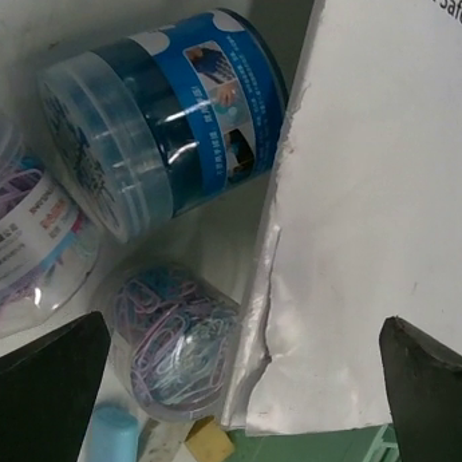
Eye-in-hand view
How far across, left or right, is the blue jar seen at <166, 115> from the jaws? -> Close to 1.0 in left.
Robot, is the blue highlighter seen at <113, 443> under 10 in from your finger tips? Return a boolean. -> true
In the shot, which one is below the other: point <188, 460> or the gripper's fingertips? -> In the shot, point <188, 460> is below the gripper's fingertips.
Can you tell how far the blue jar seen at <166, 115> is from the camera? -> I'd estimate 6.5 in.
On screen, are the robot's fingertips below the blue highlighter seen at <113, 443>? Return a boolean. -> False.
